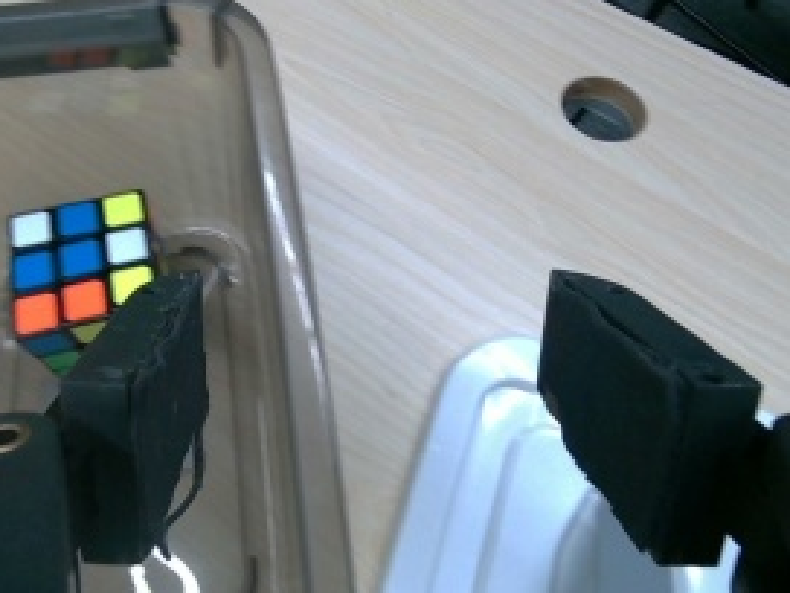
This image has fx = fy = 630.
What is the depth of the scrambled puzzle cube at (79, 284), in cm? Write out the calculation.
Physical span ≈ 5.6 cm
Edge pixels: (13, 297), (158, 270)
Span in pixels = √((158 - 13)² + (297 - 270)²) = 147 px
Distance = focal length · physical span / span in pixels = 630 · 5.6 / 147 = 24.0 cm
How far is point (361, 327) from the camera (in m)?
0.302
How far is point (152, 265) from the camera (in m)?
0.246
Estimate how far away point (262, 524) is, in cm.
26.1
